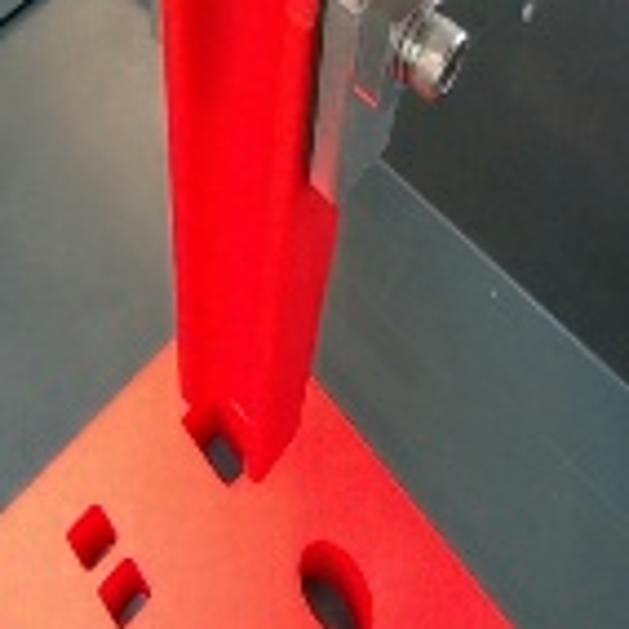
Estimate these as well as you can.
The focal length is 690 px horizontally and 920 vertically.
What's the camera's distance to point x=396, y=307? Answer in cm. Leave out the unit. 43.3
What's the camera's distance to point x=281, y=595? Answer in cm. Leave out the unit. 31.5
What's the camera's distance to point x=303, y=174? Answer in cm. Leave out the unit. 14.0
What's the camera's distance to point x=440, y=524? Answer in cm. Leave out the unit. 38.5
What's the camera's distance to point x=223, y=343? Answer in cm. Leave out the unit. 20.2
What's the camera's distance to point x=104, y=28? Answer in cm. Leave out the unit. 50.0
